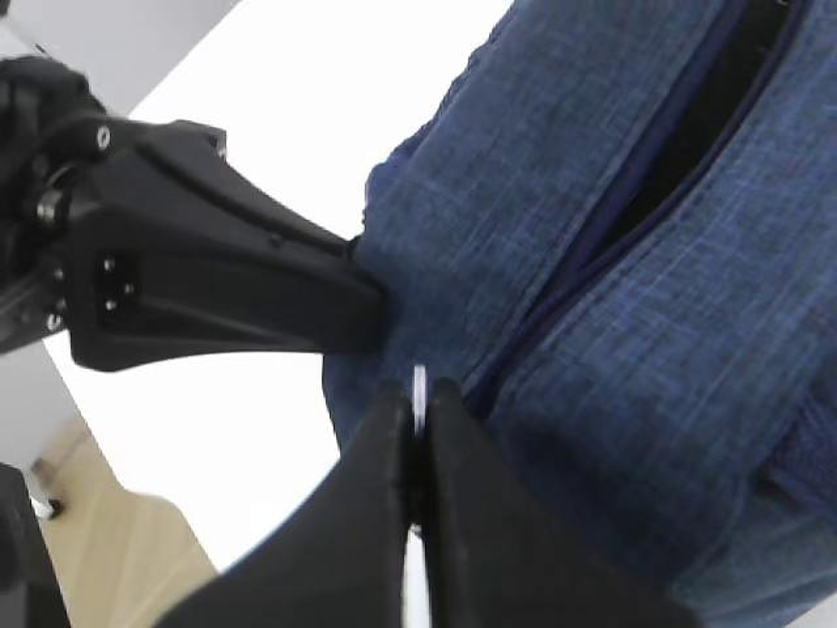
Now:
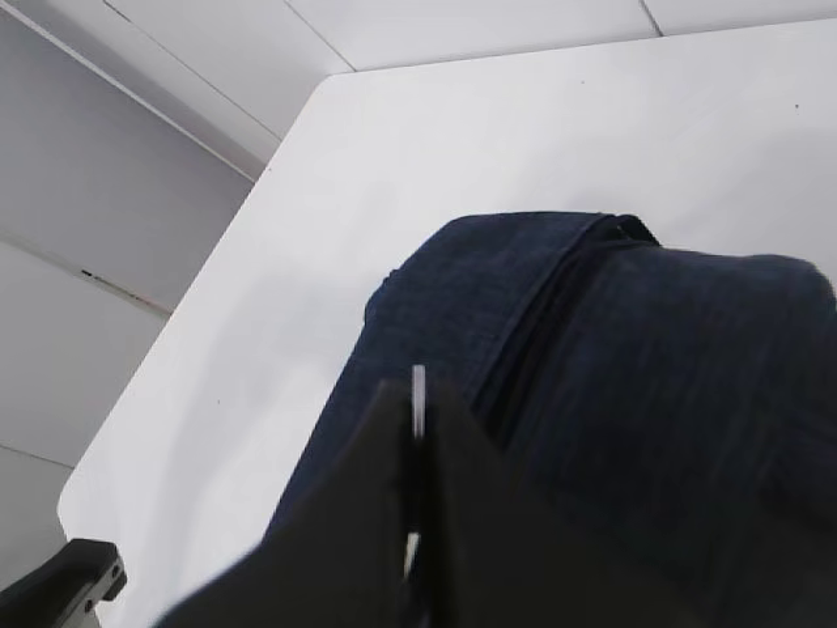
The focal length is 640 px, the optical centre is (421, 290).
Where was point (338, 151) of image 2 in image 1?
out of view
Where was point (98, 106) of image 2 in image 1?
out of view
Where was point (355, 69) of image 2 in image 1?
out of view
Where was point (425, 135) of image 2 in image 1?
out of view
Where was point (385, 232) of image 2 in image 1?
[433, 33]
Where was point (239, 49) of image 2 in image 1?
out of view
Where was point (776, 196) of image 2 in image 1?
out of view
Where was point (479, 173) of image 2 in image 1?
out of view
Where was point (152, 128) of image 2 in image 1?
out of view
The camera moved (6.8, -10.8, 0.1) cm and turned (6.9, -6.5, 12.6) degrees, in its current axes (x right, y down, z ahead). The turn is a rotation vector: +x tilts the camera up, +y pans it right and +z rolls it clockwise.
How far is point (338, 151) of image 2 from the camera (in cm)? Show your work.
In image 1: out of view, so can't triangulate
Depth ≈ 74.1 cm
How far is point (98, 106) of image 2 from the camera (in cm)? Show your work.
In image 1: out of view, so can't triangulate
Depth ≈ 129.9 cm
